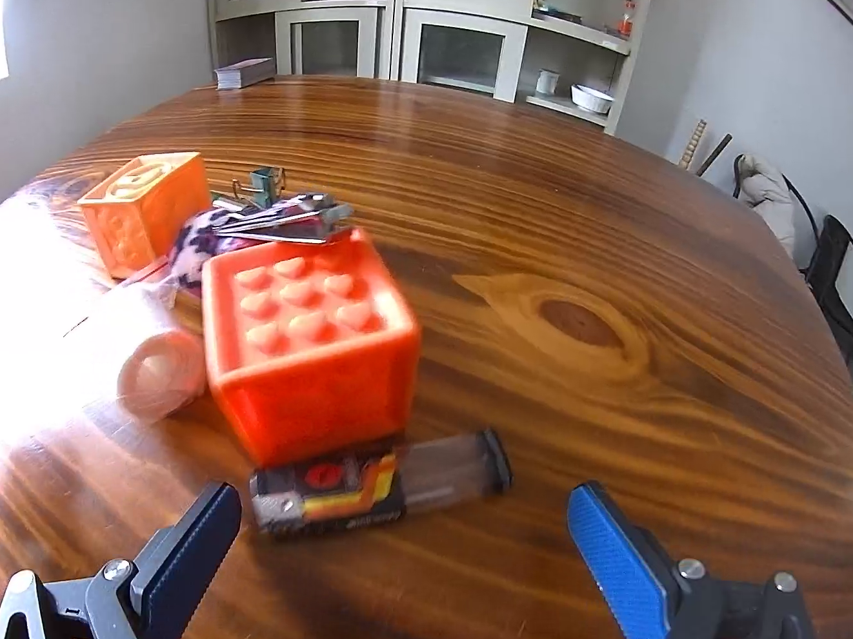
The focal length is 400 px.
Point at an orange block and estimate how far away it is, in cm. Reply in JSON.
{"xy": [137, 213], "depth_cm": 14.6}
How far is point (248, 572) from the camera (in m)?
0.10
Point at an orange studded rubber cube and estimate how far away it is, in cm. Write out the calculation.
Pixel: (313, 338)
Opposite edges: (207, 370), (414, 318)
Size in pixels = sqrt((414 - 207)**2 + (370 - 318)**2) = 213 px
Actual size ~ 5.5 cm
Depth = focal length * actual size / size in pixels = 400 * 5.5 / 213 = 10.3 cm
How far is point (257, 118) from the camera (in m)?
0.35
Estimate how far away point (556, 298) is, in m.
0.19
